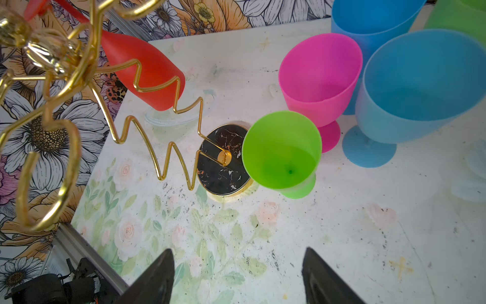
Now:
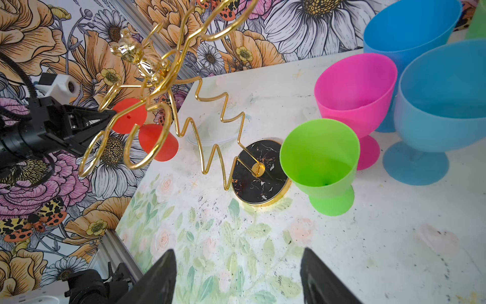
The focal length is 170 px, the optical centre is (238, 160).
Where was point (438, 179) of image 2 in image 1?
[386, 161]
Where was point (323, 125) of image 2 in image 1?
[287, 117]
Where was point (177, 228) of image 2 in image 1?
[142, 218]
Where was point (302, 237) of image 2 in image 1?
[268, 220]
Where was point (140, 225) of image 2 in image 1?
[99, 216]
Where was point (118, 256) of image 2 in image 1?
[78, 251]
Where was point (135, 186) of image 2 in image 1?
[88, 173]
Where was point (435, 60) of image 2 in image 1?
[399, 49]
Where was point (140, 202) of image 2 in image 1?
[96, 191]
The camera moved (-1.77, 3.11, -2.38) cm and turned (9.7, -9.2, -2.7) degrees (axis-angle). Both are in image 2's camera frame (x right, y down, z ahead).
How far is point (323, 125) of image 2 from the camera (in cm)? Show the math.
Same point in image 1: (287, 117)
Lens distortion: small
Without the rotation = (287, 117) rotated by (-9.7, 9.2, 2.7) degrees = (318, 148)
Disparity in y = 148 − 125 = 23 px
Pixels from centre = 148 − 160 = -12 px
Depth = (focal length × move down − pixels from centre × move ahead) / disparity = (170 × 3.11 − (-12) × (-2.38)) / 23 = (528.7 − 28.56) / 23 = 500.14 / 23 = 21.7 cm
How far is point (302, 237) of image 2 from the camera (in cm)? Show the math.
Same point in image 1: (268, 220)
Lens distortion: small, but non-square pixels can throw off triangulation
Depth ≈ 31.4 cm
